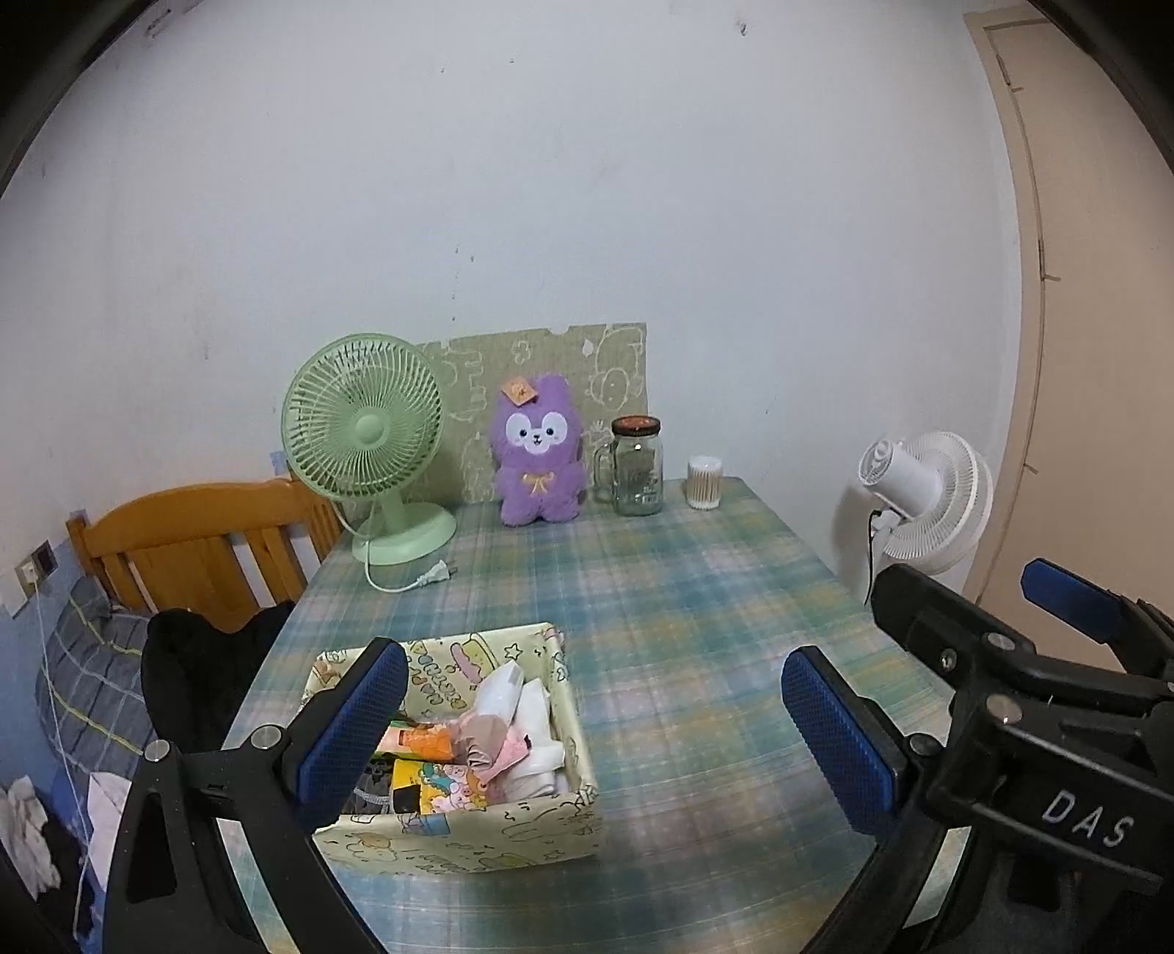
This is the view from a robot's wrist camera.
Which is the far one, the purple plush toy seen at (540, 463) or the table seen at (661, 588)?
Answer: the purple plush toy
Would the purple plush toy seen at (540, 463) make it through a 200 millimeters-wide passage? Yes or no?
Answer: yes
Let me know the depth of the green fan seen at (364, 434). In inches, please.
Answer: 18.8 inches
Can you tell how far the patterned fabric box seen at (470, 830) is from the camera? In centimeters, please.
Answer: 19.1 centimeters
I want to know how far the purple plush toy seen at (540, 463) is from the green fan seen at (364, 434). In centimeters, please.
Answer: 26.0 centimeters
